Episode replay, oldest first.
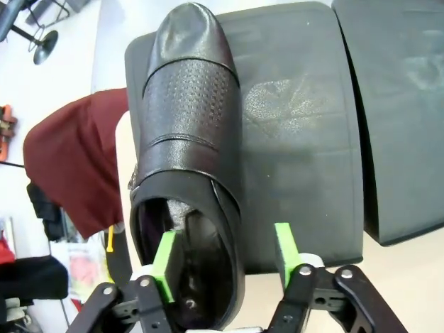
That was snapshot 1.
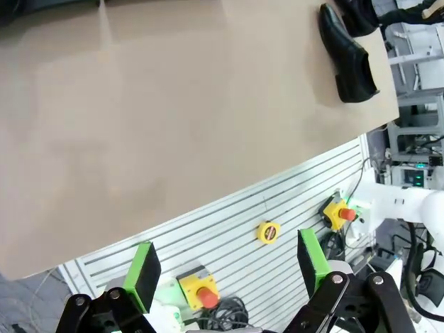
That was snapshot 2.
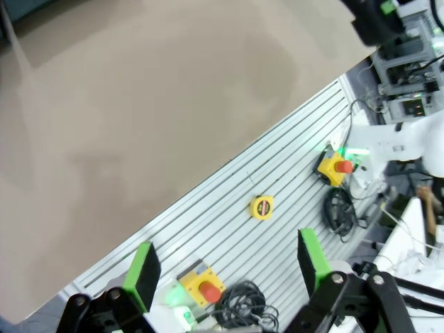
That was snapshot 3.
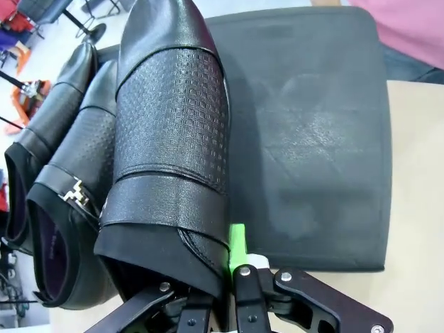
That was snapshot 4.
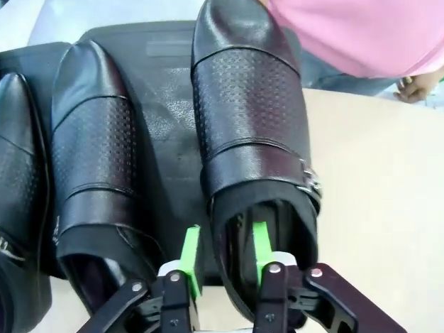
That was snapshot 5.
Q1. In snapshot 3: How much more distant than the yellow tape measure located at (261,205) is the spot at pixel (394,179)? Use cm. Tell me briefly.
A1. About 166.7 cm further away.

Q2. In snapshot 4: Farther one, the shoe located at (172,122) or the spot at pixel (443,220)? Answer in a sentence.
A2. My answer is the spot at pixel (443,220).

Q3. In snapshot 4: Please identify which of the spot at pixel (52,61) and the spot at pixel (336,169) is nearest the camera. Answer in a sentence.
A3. The spot at pixel (336,169) sits closer.

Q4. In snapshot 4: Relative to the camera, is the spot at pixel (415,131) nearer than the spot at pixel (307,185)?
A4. no

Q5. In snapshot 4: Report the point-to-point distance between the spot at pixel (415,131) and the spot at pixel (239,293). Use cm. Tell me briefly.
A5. Approximately 30.6 cm.

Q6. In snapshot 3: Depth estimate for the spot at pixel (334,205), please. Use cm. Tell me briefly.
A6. 74.4 cm, roughly.

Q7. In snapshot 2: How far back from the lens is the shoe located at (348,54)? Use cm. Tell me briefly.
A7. Roughly 52.5 cm.

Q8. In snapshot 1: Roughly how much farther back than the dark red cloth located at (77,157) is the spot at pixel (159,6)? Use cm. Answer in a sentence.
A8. The spot at pixel (159,6) is farther by 88.1 cm.

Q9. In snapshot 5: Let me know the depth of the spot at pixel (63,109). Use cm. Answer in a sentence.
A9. The camera is 18.0 cm from the spot at pixel (63,109).

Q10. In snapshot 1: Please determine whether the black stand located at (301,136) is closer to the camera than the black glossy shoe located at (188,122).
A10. no

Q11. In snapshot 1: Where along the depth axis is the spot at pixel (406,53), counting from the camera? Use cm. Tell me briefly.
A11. Somewhere near 18.5 cm.

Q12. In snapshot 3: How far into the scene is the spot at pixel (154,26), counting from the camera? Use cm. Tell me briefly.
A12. Roughly 38.5 cm.

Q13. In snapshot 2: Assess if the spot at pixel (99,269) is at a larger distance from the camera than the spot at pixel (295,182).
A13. no

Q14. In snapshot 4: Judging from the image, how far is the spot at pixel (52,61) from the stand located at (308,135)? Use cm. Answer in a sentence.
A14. The distance is about 316.3 cm.

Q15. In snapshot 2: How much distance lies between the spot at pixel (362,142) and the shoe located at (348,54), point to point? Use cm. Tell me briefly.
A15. About 45.6 cm, straight-line.

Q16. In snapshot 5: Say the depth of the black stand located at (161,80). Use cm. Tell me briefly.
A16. Somewhere near 21.2 cm.

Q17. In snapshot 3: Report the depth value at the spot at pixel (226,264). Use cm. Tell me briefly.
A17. Depth: 61.1 cm.

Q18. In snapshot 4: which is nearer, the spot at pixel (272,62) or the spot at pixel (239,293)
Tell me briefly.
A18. Going with the spot at pixel (239,293).

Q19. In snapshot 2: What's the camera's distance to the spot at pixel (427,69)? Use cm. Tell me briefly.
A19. Roughly 259.7 cm.

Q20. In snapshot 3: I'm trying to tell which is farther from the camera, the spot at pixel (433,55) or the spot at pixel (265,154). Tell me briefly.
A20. The spot at pixel (433,55).

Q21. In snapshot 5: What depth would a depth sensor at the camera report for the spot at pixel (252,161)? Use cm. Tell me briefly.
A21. 11.7 cm, roughly.

